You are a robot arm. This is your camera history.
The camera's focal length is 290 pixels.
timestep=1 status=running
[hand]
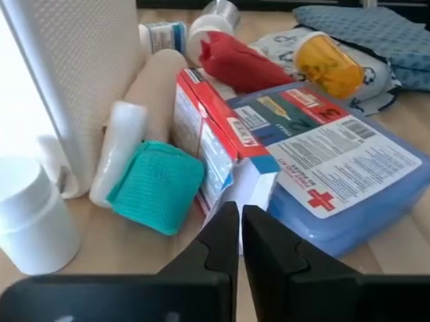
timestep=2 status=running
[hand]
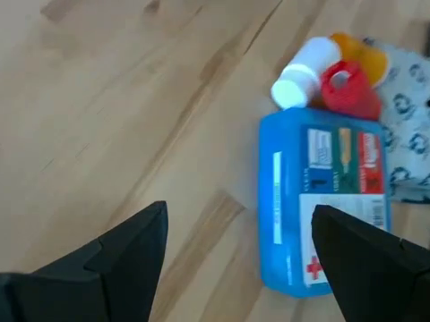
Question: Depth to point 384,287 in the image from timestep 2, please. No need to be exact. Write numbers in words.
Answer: three inches

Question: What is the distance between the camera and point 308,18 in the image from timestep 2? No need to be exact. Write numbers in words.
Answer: twelve inches

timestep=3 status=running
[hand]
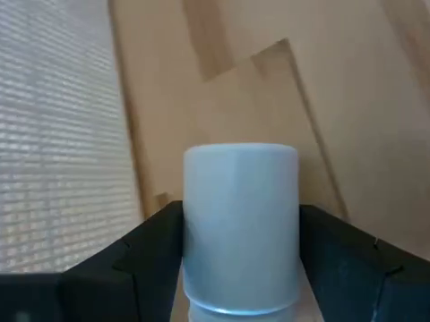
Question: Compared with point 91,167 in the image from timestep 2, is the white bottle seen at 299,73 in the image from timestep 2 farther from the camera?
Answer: yep

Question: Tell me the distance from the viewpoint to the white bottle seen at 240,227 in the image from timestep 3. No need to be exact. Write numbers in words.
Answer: three inches

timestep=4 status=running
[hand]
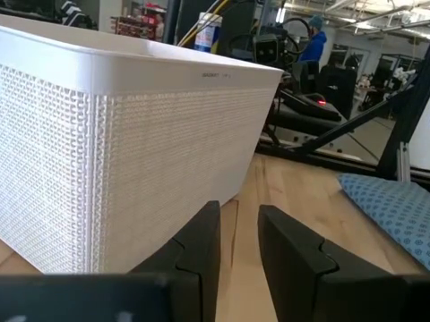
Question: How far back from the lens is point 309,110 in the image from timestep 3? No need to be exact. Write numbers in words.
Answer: four inches

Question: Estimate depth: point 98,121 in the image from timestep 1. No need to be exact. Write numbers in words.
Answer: nine inches

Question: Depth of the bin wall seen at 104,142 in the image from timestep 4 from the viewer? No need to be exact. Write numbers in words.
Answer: six inches

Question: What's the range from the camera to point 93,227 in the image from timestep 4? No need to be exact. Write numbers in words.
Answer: seven inches

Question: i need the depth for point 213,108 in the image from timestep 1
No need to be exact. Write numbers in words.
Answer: eight inches

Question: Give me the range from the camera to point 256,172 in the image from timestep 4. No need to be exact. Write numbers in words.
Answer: nineteen inches

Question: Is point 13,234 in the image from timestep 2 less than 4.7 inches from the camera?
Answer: nope

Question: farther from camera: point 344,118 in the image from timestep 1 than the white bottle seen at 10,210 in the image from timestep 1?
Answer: yep

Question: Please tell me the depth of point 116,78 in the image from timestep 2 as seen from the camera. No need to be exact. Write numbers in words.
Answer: eight inches

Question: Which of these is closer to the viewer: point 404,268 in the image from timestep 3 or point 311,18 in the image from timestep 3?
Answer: point 404,268 in the image from timestep 3

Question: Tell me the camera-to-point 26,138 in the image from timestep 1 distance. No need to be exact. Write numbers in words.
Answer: eight inches

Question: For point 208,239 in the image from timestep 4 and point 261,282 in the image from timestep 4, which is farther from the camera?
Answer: point 261,282 in the image from timestep 4

